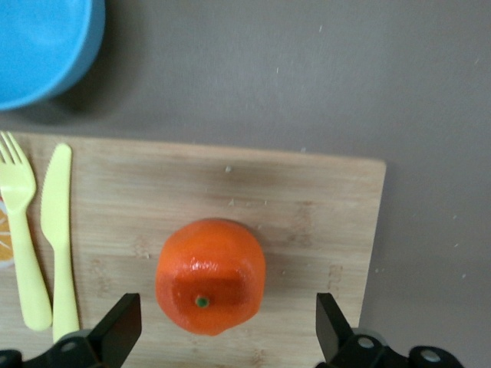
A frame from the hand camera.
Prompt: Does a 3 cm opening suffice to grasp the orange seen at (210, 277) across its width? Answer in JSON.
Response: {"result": false}

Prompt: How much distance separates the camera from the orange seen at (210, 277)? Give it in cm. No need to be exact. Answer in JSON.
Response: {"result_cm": 17}

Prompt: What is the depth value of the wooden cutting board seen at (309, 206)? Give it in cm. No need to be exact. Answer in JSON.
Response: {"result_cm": 22}

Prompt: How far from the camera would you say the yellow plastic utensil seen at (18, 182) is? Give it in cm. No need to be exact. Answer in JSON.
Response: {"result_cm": 21}

